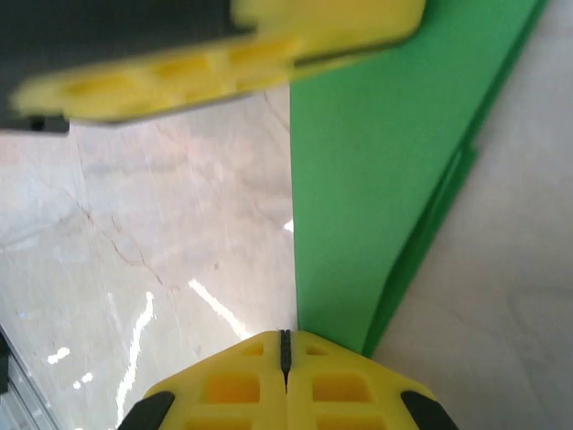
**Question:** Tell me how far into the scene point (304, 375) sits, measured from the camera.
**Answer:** Point (304, 375) sits about 6.9 centimeters away.

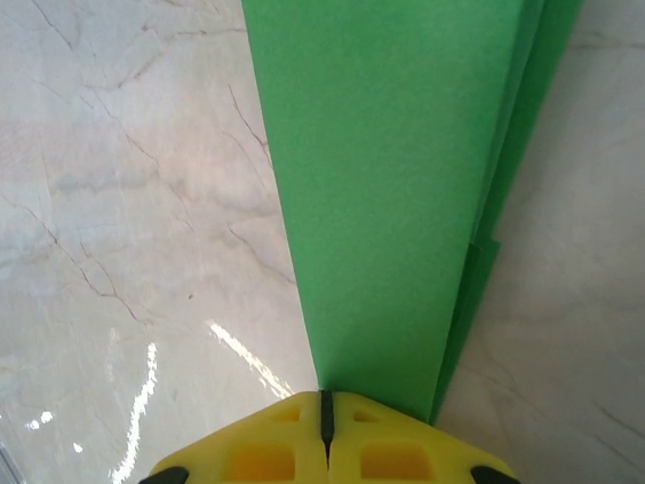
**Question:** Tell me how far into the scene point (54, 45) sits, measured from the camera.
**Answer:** Point (54, 45) sits about 14.2 centimeters away.

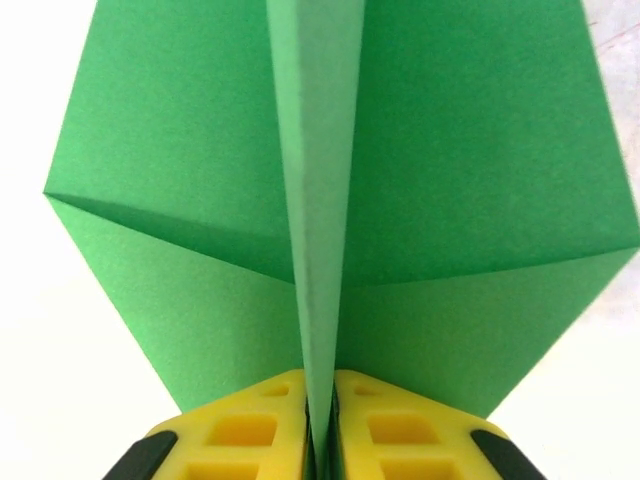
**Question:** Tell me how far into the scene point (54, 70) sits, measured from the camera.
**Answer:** Point (54, 70) sits about 10.7 centimeters away.

